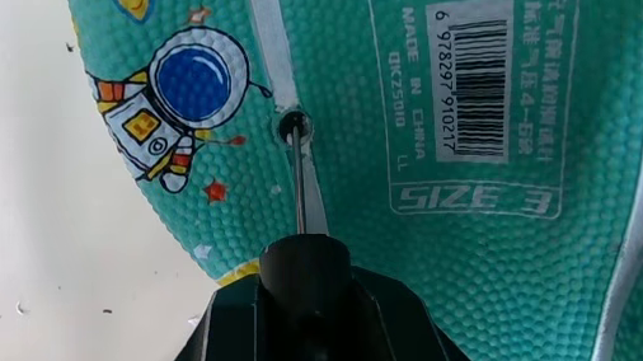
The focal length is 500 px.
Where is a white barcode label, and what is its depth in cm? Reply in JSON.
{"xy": [470, 31], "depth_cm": 8.8}
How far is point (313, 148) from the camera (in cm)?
10.6
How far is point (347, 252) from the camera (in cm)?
9.2
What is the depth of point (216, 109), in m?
0.10
